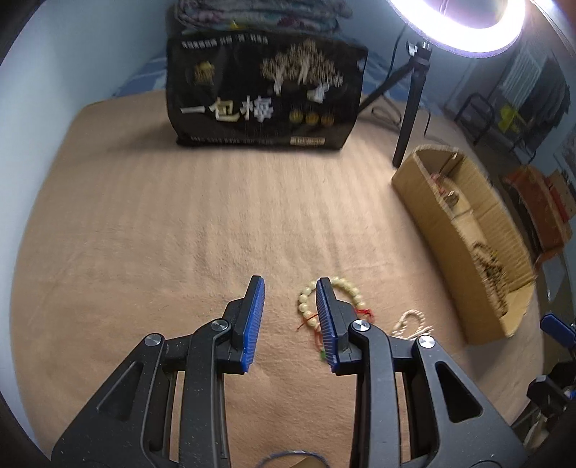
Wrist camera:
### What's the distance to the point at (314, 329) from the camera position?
17.9 centimetres

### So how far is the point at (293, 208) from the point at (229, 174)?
8.6 centimetres

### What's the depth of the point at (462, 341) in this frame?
18.2 centimetres

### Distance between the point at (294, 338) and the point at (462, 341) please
21.4 centimetres

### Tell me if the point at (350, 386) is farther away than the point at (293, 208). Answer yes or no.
no

